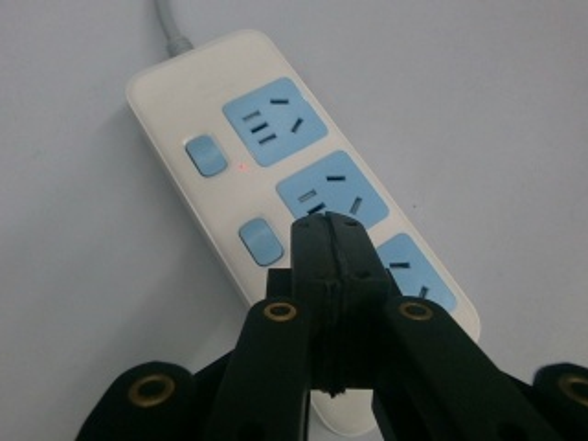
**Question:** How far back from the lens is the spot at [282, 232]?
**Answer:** ~6.0 in

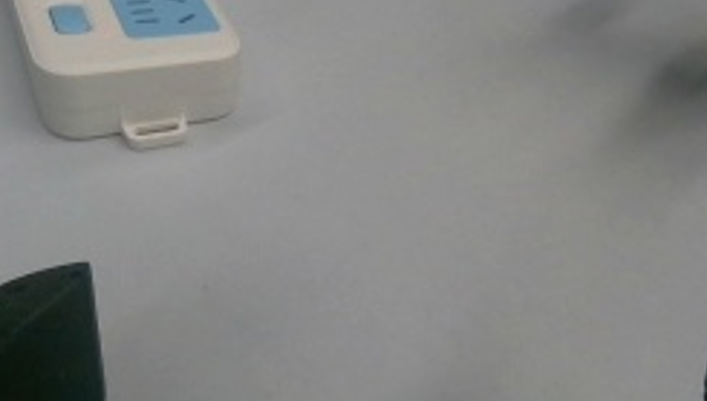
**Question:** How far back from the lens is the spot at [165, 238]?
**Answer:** ~7.9 in

